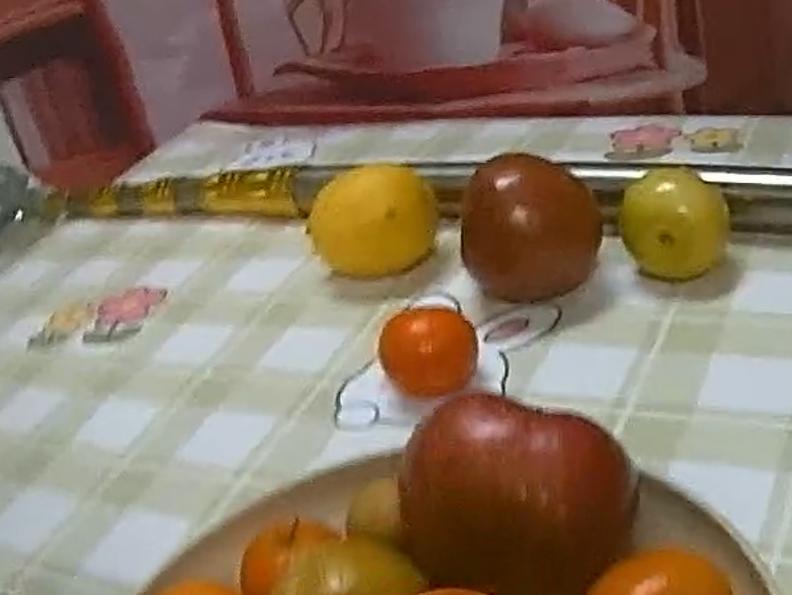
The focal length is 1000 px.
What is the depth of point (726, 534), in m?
0.26
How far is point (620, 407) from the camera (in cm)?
36.0
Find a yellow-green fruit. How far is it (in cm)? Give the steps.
Position in the image: (677, 224)
Endpoints: (674, 166), (674, 280)
Size in pixels = 280 - 166 = 114 px
Actual size ≈ 4.8 cm
Distance from the camera = focal length × actual size / size in pixels = 1000 × 4.8 / 114 = 42.1 cm
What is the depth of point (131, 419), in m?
0.43
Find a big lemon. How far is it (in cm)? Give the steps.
Position in the image: (375, 219)
Endpoints: (307, 221), (437, 221)
Size in pixels = 437 - 307 = 130 px
Actual size ≈ 6.2 cm
Distance from the camera = focal length × actual size / size in pixels = 1000 × 6.2 / 130 = 47.7 cm
